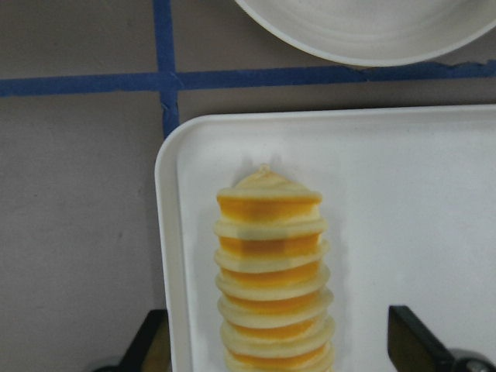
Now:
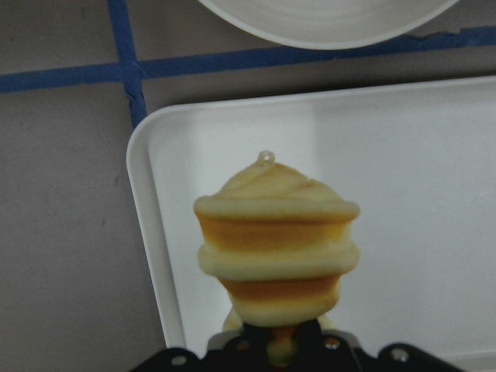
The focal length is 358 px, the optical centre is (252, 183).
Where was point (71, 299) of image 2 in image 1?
[74, 321]
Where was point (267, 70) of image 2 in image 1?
[302, 88]
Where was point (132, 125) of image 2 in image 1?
[164, 135]
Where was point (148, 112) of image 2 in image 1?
[181, 122]
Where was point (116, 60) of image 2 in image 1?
[155, 70]
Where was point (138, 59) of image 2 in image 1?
[177, 70]
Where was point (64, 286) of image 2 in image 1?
[69, 306]
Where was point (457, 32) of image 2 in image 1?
[485, 62]
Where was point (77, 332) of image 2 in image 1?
[75, 360]
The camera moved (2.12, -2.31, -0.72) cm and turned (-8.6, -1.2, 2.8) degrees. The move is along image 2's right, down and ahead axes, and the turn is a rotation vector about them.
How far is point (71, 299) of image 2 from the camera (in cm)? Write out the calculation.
Same point in image 1: (74, 321)
Lens distortion: small
With the camera's turn undone = (74, 321) rotated by (8.6, 1.2, -2.8) degrees = (96, 269)
Shift in y = 269 − 299 = -30 px
Pixels from centre = 269 − 183 = 86 px
Depth = (focal length × move down − pixels from centre × move ahead) / shift = (358 × (-2.31) − 86 × (-0.72)) / (-30) = (-826.98 − (-61.92)) / (-30) = -765.06 / (-30) = 25.5 cm
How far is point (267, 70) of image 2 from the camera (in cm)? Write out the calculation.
Same point in image 1: (302, 88)
Lens distortion: small
With the camera's turn undone = (302, 88) rotated by (8.6, 1.2, -2.8) degrees = (306, 25)
Shift in y = 25 − 70 = -45 px
Pixels from centre = 25 − 183 = -158 px
Depth = (focal length × move down − pixels from centre × move ahead) / shift = (358 × (-2.31) − (-158) × (-0.72)) / (-45) = (-826.98 − 113.76) / (-45) = -940.74 / (-45) = 20.9 cm
